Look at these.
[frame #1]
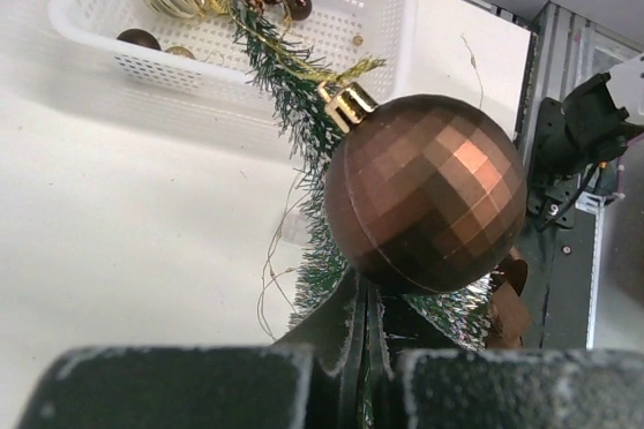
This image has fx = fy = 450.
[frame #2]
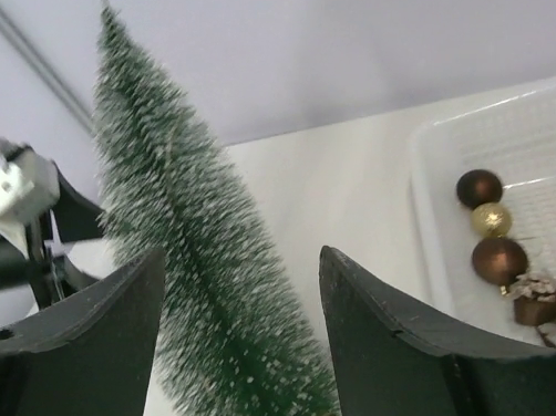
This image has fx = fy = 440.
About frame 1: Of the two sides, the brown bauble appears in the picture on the right.
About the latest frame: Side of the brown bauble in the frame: right.
